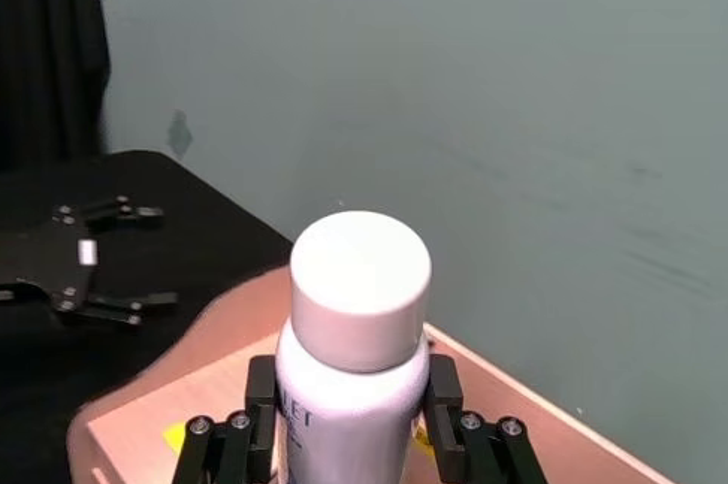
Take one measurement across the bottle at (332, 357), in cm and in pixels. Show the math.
Physical size ~ 3.7 cm
Edge pixels: (277, 356), (428, 359)
Apparent size = sqrt((428 - 277)**2 + (359 - 356)**2) = 151 px
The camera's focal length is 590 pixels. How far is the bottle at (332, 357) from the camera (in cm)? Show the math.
Depth = focal length * physical size / apparent size = 590 * 3.7 / 151 = 14.5 cm
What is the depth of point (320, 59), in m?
0.606
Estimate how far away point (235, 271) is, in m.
0.641
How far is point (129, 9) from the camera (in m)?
0.885
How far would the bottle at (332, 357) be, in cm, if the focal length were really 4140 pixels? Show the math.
Depth = focal length * physical size / apparent size = 4140 * 3.7 / 151 = 101.4 cm
